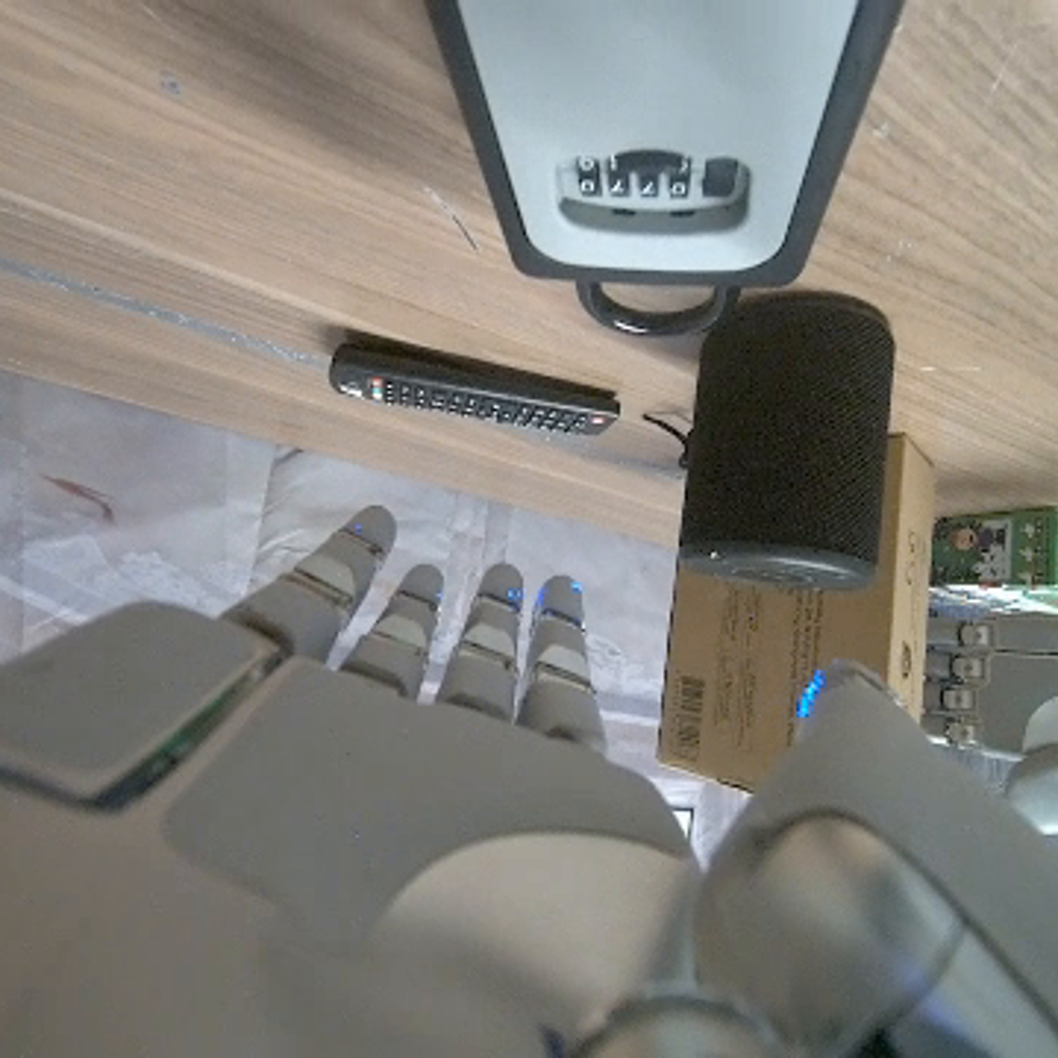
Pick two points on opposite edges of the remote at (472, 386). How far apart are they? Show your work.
Actual span ≈ 16.5 cm
Opposite edges: (334, 364), (618, 411)
Span in pixels = √((618 - 334)² + (411 - 364)²) = 288 px
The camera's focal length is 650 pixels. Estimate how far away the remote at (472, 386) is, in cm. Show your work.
Distance = focal length · actual span / span in pixels = 650 · 16.5 / 288 = 37.2 cm
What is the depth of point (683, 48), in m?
0.119
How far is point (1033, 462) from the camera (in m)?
0.395
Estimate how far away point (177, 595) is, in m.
0.607
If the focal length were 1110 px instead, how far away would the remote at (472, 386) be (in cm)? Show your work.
Distance = focal length · actual span / span in pixels = 1110 · 16.5 / 288 = 63.6 cm
